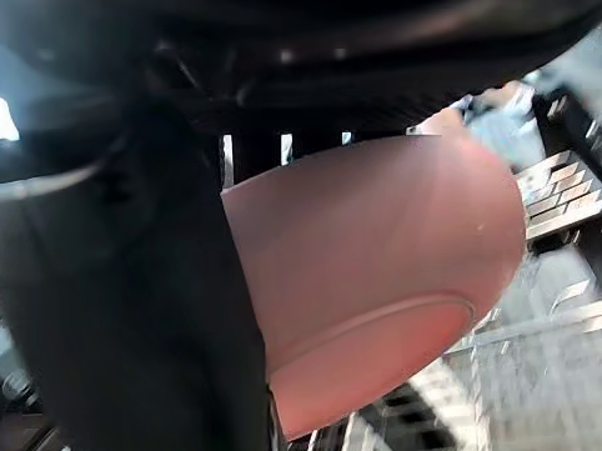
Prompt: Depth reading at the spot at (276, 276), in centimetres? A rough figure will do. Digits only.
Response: 9

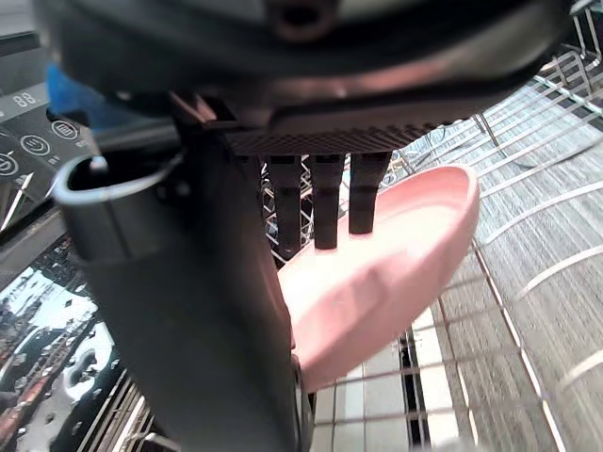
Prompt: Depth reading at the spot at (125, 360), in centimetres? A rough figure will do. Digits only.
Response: 5

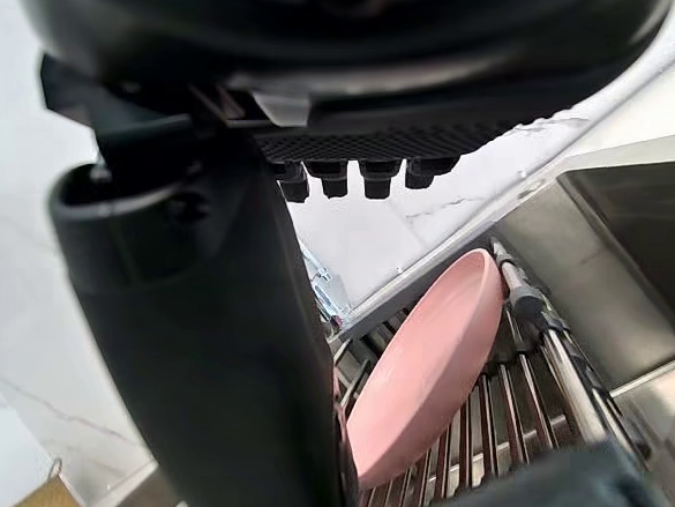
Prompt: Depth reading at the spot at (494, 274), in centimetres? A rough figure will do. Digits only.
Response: 19

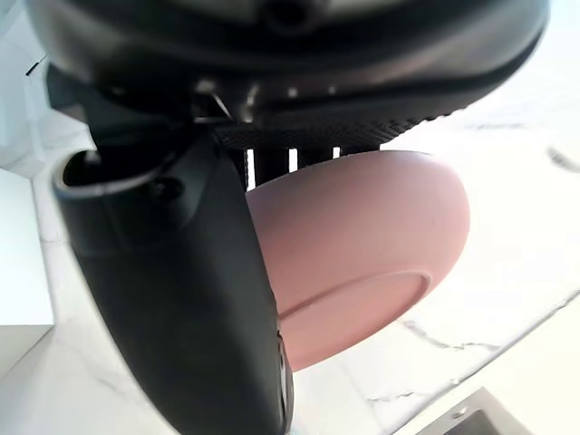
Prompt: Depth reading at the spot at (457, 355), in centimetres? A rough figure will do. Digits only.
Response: 49

